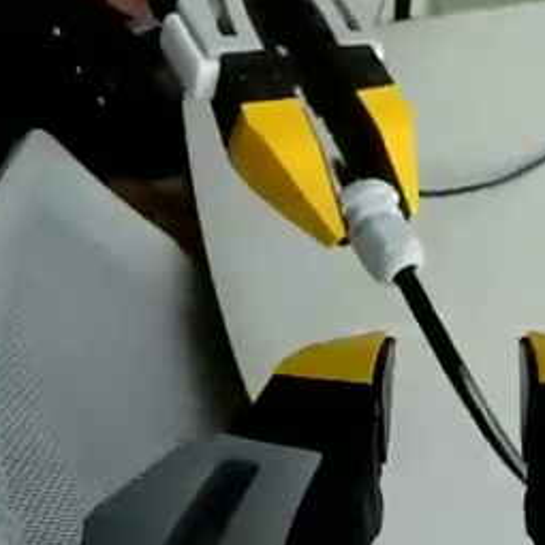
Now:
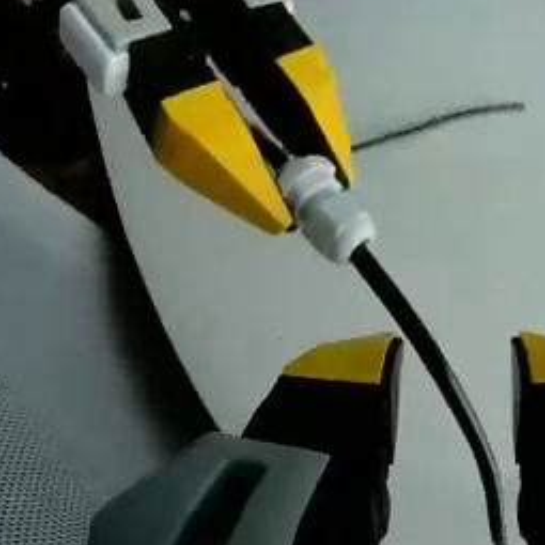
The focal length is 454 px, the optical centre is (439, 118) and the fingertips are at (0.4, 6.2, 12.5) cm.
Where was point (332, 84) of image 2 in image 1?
[408, 121]
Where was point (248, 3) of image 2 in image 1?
[339, 41]
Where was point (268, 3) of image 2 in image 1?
[357, 43]
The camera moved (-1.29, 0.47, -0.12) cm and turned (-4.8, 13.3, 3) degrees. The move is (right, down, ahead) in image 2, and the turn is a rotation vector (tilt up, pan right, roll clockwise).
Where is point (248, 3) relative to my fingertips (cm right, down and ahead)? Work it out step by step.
In image 1: (339, 41)
Lens distortion: too large to triangulate
Depth: about 14.9 cm
Right of the camera: about -6.8 cm
Down from the camera: about -4.2 cm
Offset = (right, down, depth) - fingertips = (-6.8, -4.2, 14.9) - (0.4, 6.2, 12.5) = (-7.2, -10.4, 2.4) cm
If I closed now, would that point be between the fingertips? no
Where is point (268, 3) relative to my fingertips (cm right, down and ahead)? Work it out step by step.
In image 1: (357, 43)
Lens distortion: too large to triangulate
Depth: about 15.4 cm
Right of the camera: about -6.3 cm
Down from the camera: about -4.2 cm
Offset = (right, down, depth) - fingertips = (-6.3, -4.2, 15.4) - (0.4, 6.2, 12.5) = (-6.7, -10.4, 2.9) cm
If I closed now, would that point be between the fingertips? no
